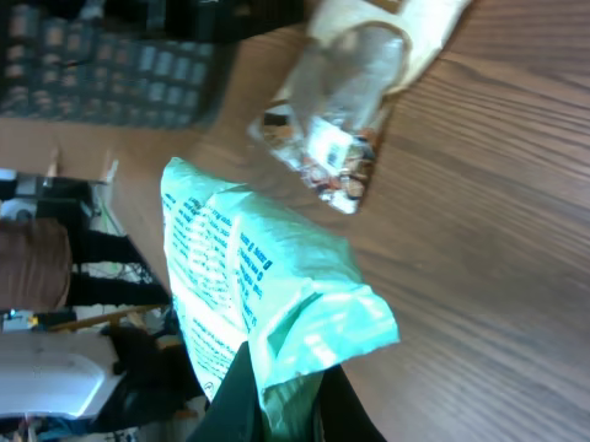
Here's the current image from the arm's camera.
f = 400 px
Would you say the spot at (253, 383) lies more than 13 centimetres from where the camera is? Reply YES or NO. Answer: NO.
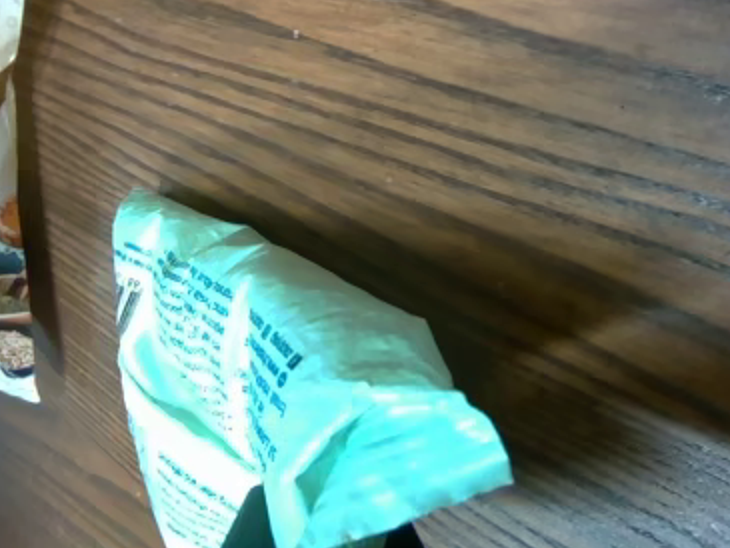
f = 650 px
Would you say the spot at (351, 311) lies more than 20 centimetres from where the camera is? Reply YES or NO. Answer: NO.
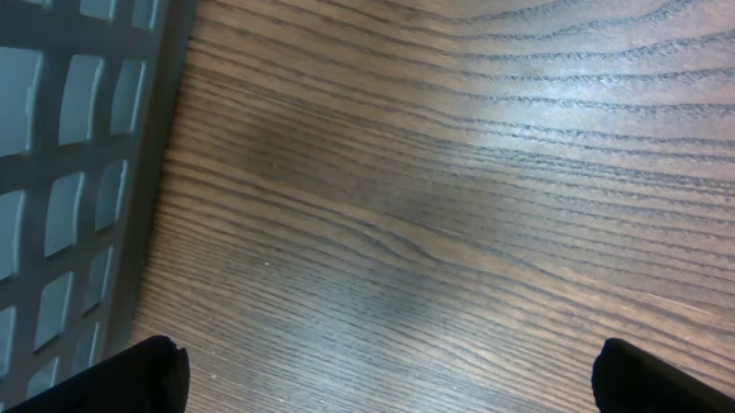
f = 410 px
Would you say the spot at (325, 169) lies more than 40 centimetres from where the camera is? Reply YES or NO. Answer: NO.
